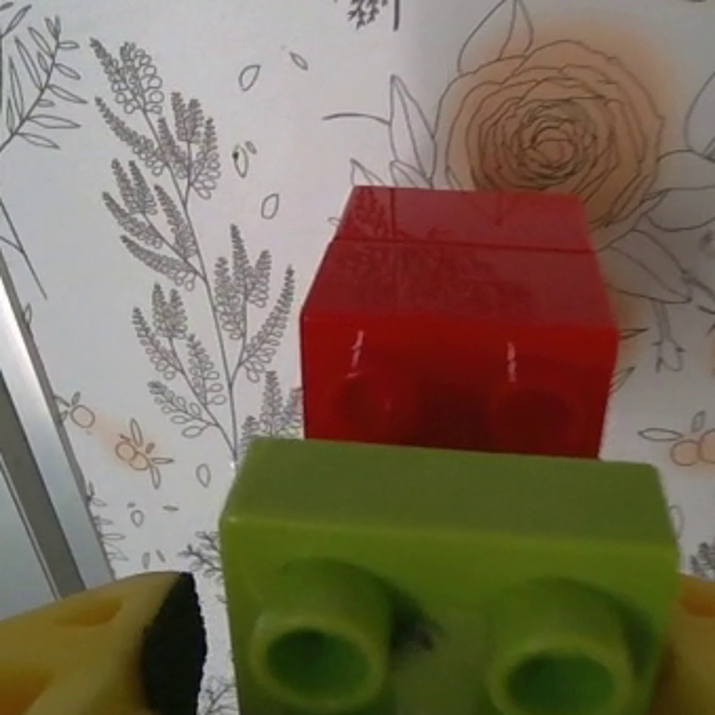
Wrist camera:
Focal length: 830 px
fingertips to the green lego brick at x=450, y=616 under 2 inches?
Yes.

